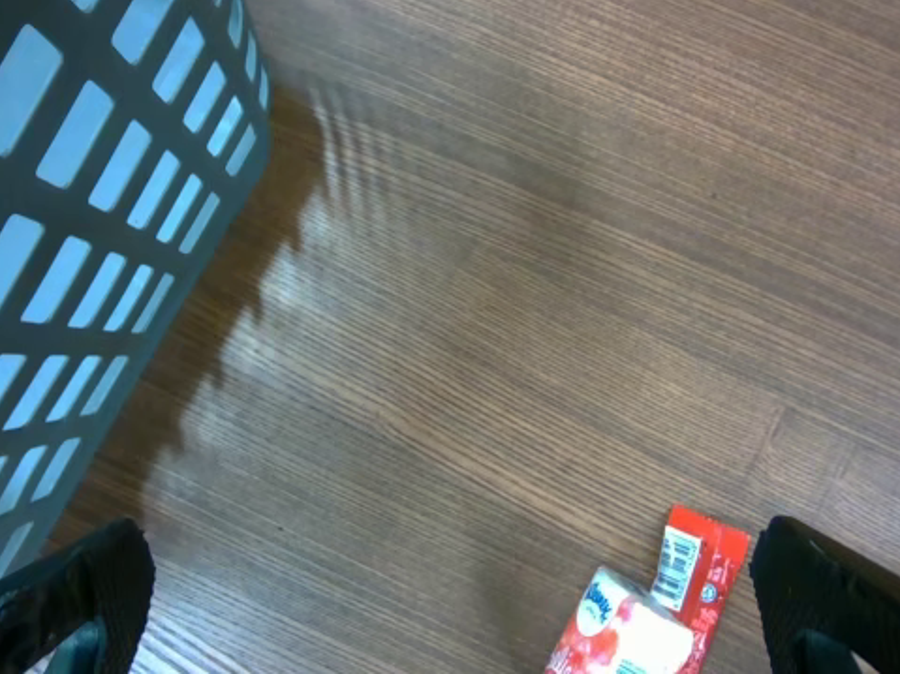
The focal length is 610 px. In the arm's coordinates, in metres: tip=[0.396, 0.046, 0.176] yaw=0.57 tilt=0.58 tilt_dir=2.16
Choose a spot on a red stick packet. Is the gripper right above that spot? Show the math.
Red stick packet: at (703, 554)
Spot straight below the gripper: (457, 462)
Gap right in the picture ≈ 0.110 m
Gap up in the picture ≈ -0.038 m
Picture right, in the arm's axes = (cos(yaw), sin(yaw)) = (cos(0.57), sin(0.57)) = (0.842, 0.540)
Picture up, in the arm's axes = (-sin(yaw), cos(yaw)) = (-0.540, 0.842)
Move = gap right * picture right + gap up * picture up = 0.110 * (0.842, 0.540) + (-0.038) * (-0.540, 0.842) = (0.113, 0.027) m
Goal = tip + move = (0.396, 0.046) + (0.113, 0.027) = (0.509, 0.073) m
Length of the move = sqrt(0.113^2 + 0.027^2) = 0.116 m
Lined up (within 0.02 m)? 0.116 >= 0.02, so no
